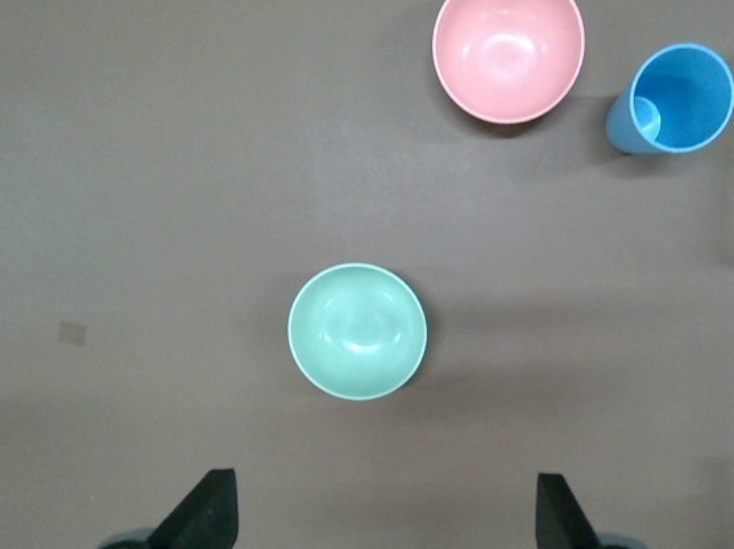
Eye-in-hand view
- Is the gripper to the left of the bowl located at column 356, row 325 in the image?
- No
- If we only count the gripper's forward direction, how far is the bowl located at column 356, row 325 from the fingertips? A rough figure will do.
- 38 centimetres
